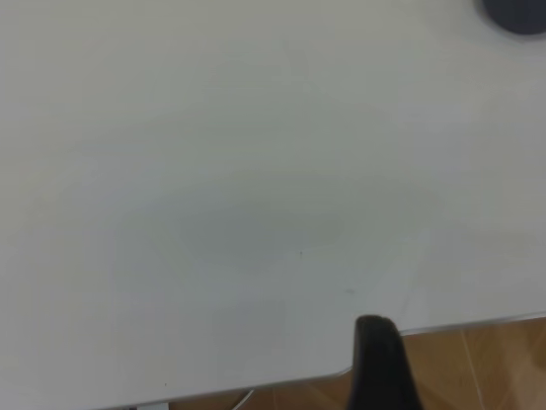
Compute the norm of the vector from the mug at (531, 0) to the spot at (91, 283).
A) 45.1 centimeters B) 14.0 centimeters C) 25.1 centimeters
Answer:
A
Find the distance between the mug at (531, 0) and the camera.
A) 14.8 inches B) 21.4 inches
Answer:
B
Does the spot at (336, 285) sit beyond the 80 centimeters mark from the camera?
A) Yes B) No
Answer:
B
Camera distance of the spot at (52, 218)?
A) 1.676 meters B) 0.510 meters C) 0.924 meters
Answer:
B
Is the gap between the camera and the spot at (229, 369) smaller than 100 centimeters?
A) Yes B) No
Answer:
A
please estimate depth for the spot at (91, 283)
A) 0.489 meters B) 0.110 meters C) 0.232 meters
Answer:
A
